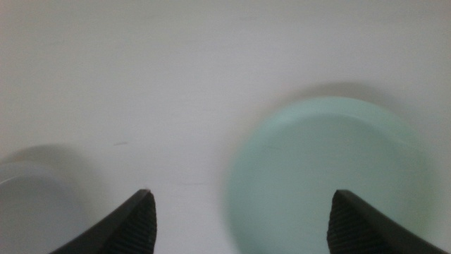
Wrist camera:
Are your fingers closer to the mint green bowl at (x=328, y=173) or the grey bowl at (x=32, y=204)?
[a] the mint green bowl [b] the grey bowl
[a] the mint green bowl

